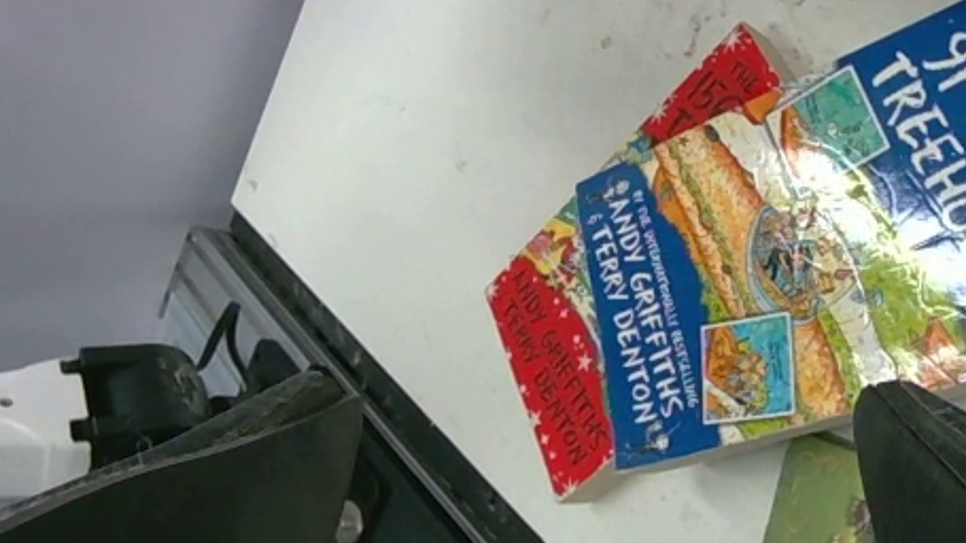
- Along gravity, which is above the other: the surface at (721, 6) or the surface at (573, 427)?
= surface at (573, 427)
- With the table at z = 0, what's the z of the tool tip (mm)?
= 224
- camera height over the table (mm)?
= 333
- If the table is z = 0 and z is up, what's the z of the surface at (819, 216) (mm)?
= 43
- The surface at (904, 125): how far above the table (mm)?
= 40
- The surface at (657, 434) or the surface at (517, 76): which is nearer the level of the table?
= surface at (517, 76)
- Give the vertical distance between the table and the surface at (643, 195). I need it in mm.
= 52
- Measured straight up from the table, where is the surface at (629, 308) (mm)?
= 52
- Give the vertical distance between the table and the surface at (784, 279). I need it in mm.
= 45
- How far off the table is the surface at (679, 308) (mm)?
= 50
